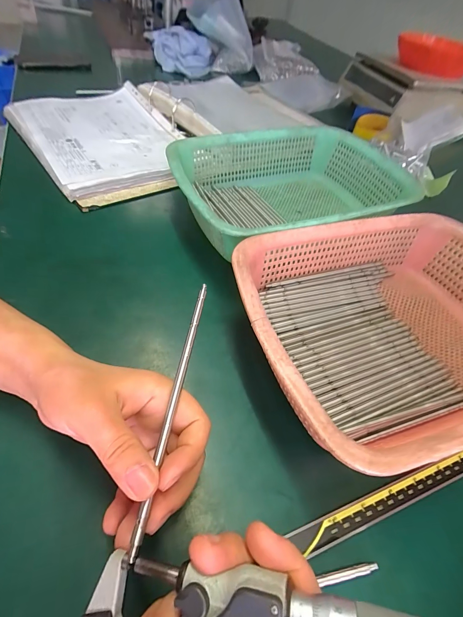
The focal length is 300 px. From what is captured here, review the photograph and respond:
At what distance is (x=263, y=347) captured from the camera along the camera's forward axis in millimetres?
213

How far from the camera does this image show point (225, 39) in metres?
0.837

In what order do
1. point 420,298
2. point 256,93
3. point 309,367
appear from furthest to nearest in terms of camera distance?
point 256,93 > point 420,298 > point 309,367

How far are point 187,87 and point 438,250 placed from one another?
0.633 m

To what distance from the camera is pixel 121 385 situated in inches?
6.98

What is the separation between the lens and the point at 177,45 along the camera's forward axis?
0.795m

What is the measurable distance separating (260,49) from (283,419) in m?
1.053

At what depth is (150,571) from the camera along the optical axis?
0.137 m

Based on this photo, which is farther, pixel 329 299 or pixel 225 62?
pixel 225 62

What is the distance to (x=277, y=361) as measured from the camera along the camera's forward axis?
20.4 centimetres

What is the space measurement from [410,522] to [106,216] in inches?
17.52

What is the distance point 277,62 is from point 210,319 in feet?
2.815

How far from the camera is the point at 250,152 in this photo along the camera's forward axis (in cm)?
44.5

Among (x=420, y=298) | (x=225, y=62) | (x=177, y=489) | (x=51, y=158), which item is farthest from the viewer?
(x=225, y=62)

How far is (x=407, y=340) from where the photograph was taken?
1.000 ft

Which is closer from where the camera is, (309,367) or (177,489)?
(177,489)

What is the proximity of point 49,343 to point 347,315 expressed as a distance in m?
0.273

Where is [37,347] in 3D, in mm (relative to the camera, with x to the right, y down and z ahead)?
(-127, 25, 193)

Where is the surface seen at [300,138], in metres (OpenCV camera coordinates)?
(0.107, -0.265, 0.460)

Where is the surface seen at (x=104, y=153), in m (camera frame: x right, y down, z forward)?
(-0.196, -0.241, 0.458)

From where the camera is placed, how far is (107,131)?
0.494 meters

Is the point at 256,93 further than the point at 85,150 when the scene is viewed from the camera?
Yes

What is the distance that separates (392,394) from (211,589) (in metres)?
0.207
